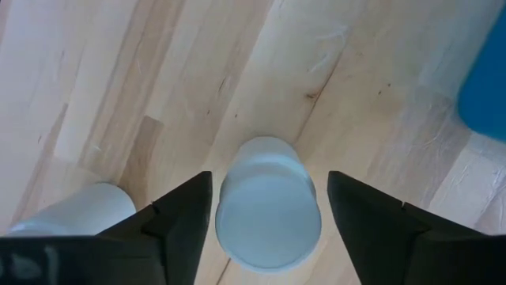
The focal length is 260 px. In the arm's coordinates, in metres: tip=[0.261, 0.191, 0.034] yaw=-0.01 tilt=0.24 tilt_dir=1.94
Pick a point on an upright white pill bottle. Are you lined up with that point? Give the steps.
Upright white pill bottle: at (269, 207)
Spot straight below the gripper: (276, 183)
Gap right in the image ~ -0.002 m
Gap up in the image ~ 0.000 m
Image right, in the arm's axes = (cos(yaw), sin(yaw)) = (cos(-0.01), sin(-0.01)) = (1.000, -0.010)
Image up, in the arm's axes = (-sin(yaw), cos(yaw)) = (0.010, 1.000)
Move = gap right * image right + gap up * image up = -0.002 * (1.000, -0.010) + 0.000 * (0.010, 1.000) = (-0.002, 0.000) m
New position = tip + move = (0.261, 0.191) + (-0.002, 0.000) = (0.259, 0.191) m
Length of the move = sqrt((-0.002)**2 + 0.000**2) = 0.002 m
Lined up (within 0.02 m)? 0.002 < 0.02, so yes
